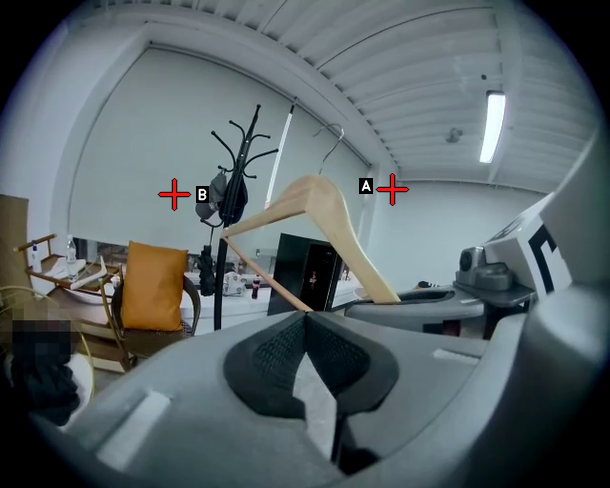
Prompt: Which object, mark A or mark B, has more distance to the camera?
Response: I'd go with mark A.

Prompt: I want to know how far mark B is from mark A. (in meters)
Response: roughly 3.66 m

